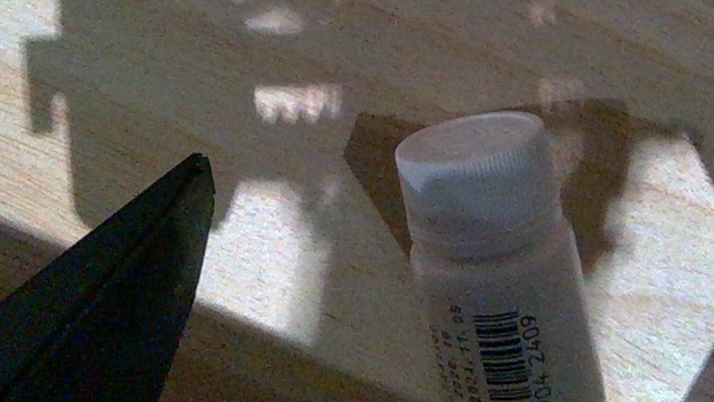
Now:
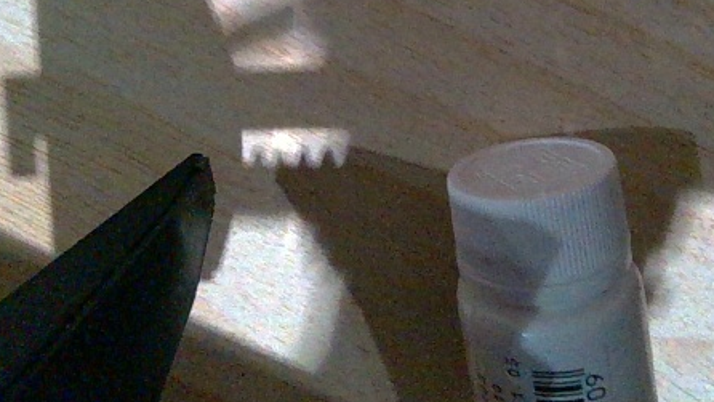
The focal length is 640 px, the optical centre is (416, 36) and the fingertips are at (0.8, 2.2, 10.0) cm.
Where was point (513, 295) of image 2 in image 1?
[454, 249]
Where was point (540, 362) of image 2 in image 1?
[480, 307]
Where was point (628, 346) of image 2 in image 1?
[562, 292]
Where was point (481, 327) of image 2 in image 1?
[430, 281]
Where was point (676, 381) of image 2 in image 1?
[621, 334]
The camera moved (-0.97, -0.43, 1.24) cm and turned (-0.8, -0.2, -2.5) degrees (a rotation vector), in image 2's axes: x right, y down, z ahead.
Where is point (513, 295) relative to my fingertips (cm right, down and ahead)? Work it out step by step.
In image 1: (454, 249)
Lens distortion: small
With the camera's turn undone = (454, 249) rotated by (0.8, 0.2, 2.5) degrees = (447, 241)
Disparity in x = 447 - 513 = -66 px
Pixels from centre = 447 - 416 = 31 px
Depth = (focal length * move right - pixels from centre * move ahead) / disparity = (640 * (-0.97) - 31 * 1.24) / (-66) = (-620.8 - 38.44) / (-66) = -659.24 / (-66) = 10.0 cm
Right of the camera = (x - centre x) * depth / focal length = (513 - 416) * 10.0 / 640 = 1.5 cm
Down from the camera = (y - centre y) * depth / focal length = (295 - 36) * 10.0 / 640 = 4.0 cm
Offset = (right, down, depth) - fingertips = (1.5, 4.0, 10.0) - (0.8, 2.2, 10.0) = (0.7, 1.8, 0.0) cm
Is that point where the fingertips would close? maybe
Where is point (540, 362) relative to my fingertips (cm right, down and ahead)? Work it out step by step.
In image 1: (480, 307)
Lens distortion: small
With the camera's turn undone = (480, 307) rotated by (0.8, 0.2, 2.5) degrees = (470, 299)
Disparity in x = 470 - 540 = -70 px
Pixels from centre = 470 - 416 = 54 px
Depth = (focal length * move right - pixels from centre * move ahead) / disparity = (640 * (-0.97) - 54 * 1.24) / (-70) = (-620.8 - 66.96) / (-70) = -687.76 / (-70) = 9.8 cm
Right of the camera = (x - centre x) * depth / focal length = (540 - 416) * 9.8 / 640 = 1.9 cm
Down from the camera = (y - centre y) * depth / focal length = (362 - 36) * 9.8 / 640 = 5.0 cm
Offset = (right, down, depth) - fingertips = (1.9, 5.0, 9.8) - (0.8, 2.2, 10.0) = (1.1, 2.8, -0.2) cm
Is that point where the fingertips would close? no
